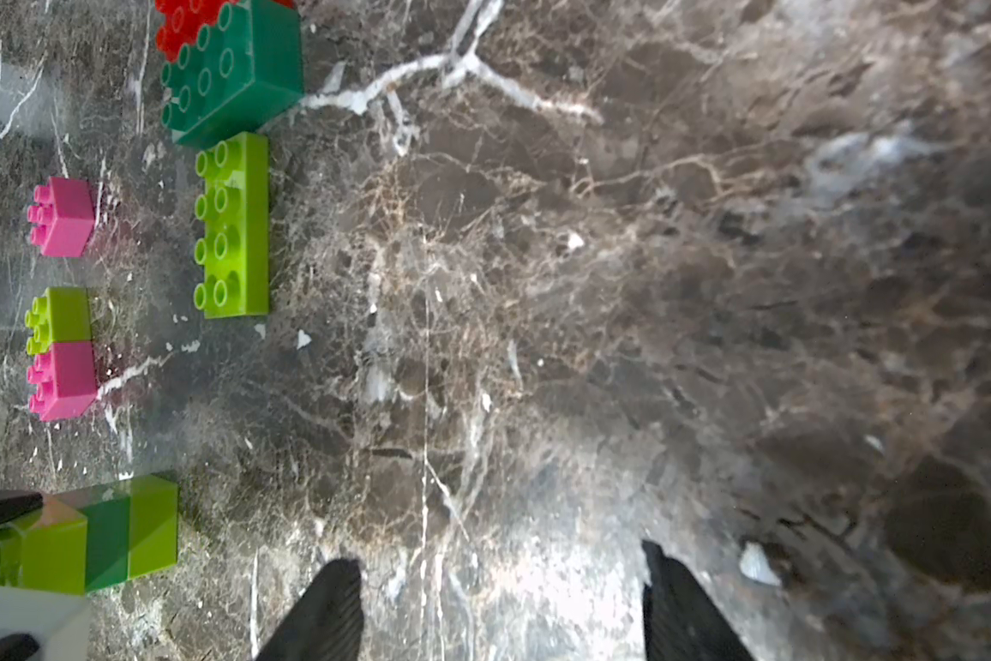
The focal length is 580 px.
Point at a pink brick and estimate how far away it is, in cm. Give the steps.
Location: (60, 213)
Edges: (27, 216), (94, 216)
Apparent span = 94 - 27 = 67 px
True span ≈ 3.8 cm
Distance from the camera = focal length * true span / apparent span = 580 * 3.8 / 67 = 32.9 cm
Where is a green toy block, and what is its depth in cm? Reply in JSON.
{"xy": [231, 81], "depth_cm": 20.1}
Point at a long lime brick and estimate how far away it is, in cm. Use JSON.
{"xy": [231, 252], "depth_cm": 21.2}
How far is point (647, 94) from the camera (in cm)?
12.4
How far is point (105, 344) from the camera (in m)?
0.318
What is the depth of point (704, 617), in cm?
7.7
